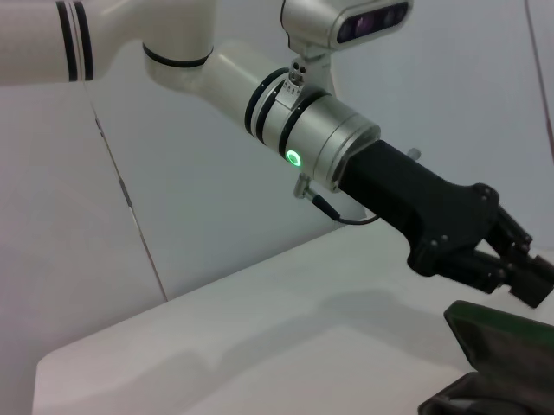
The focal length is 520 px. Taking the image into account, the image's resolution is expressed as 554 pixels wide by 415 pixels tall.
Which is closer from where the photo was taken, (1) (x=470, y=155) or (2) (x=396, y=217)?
(2) (x=396, y=217)

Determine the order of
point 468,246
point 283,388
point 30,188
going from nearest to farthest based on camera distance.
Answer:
point 468,246, point 283,388, point 30,188

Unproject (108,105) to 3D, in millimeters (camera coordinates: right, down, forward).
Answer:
(-253, -151, 767)

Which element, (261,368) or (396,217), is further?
(261,368)

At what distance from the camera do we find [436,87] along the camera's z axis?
2.187ft

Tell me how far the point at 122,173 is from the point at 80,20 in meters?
0.451

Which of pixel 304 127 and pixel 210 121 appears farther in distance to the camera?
pixel 210 121

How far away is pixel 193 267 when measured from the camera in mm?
839

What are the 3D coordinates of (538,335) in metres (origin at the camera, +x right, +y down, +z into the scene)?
(0.162, 0.080, 0.335)

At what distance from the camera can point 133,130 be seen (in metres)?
0.784

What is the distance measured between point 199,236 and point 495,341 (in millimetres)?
551

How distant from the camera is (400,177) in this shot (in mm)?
365

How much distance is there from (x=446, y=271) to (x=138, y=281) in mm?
568

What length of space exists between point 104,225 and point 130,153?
11.3 centimetres

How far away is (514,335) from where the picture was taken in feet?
1.142

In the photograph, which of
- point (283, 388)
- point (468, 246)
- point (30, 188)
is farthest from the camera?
point (30, 188)

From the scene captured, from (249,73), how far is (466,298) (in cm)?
33.8

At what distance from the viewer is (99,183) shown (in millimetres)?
773

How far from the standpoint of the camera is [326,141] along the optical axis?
37.7 centimetres

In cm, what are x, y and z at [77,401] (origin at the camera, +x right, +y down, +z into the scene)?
(-22.2, 20.9, 57.3)

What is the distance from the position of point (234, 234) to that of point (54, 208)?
27.1 centimetres

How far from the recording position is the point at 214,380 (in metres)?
0.537

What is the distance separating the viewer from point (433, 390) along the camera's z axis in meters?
0.433
